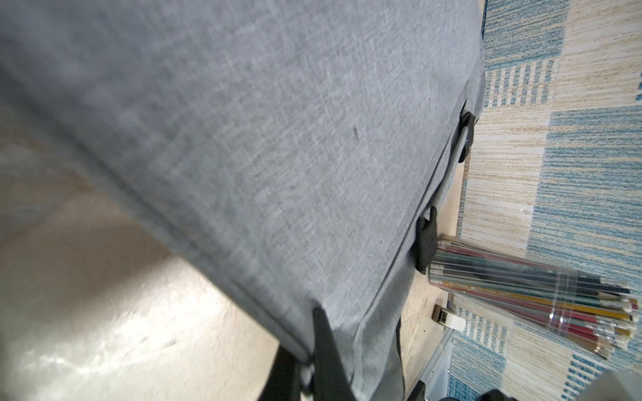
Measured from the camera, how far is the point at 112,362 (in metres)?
0.091

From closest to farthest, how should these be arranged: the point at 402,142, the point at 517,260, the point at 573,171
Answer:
the point at 402,142, the point at 517,260, the point at 573,171

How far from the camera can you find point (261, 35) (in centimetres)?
6.8

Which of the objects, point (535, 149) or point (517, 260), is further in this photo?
point (535, 149)

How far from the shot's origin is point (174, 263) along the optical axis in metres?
0.101

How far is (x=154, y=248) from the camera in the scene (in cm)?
9.5

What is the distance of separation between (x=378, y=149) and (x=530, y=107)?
50.7 cm

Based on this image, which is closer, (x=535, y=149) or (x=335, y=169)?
(x=335, y=169)

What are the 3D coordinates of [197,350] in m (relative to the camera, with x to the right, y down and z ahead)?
(-0.059, 0.074, 0.114)

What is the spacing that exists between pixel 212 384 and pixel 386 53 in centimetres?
19.0

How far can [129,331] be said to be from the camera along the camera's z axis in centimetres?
9.4

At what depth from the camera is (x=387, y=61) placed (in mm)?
119

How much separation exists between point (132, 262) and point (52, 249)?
0.075 feet

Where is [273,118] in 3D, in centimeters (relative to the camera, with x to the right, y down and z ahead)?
(-1.3, -2.4, 7.4)

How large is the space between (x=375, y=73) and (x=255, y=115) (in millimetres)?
73

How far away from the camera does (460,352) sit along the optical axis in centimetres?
57.3

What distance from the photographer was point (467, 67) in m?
0.257

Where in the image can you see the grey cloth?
(278,156)
